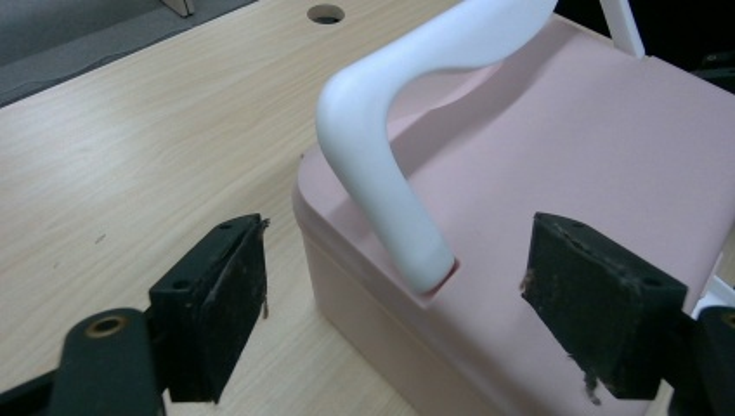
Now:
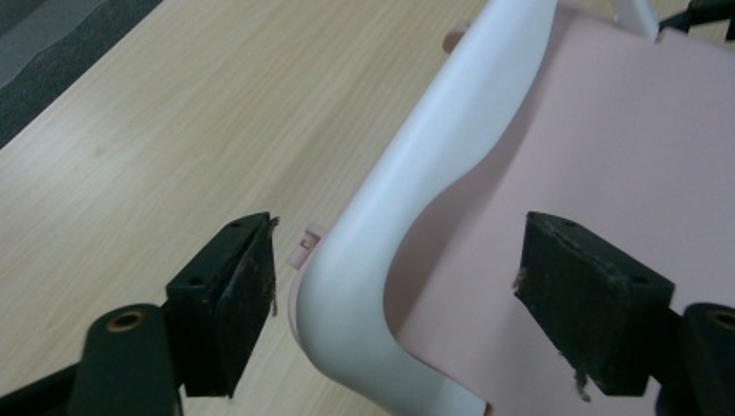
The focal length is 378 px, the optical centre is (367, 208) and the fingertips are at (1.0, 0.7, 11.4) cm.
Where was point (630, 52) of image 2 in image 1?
[618, 67]
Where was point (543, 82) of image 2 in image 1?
[535, 73]
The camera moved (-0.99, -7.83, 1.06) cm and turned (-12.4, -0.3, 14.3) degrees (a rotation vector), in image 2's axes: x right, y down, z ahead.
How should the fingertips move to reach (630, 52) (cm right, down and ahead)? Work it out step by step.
In image 1: (618, 67)
Lens distortion: small
Without the rotation = (618, 67) rotated by (12.4, 0.3, -14.3) degrees = (596, -106)
Disparity in y = -106 − 52 = -158 px
Pixels from centre = -106 − 208 = -314 px
Depth = (focal length × move down − pixels from centre × move ahead) / disparity = (378 × (-7.83) − (-314) × 1.06) / (-158) = (-2959.74 − (-332.84)) / (-158) = -2626.9 / (-158) = 16.6 cm
Right of the camera ≈ 11.7 cm
Down from the camera ≈ -6.9 cm
From the fingertips = (right, down, depth) − fingertips = (11.7, -6.9, 16.6) − (1.0, 0.7, 11.4) = (10.7, -7.6, 5.2) cm
If I closed now, would that point be between the fingertips? no
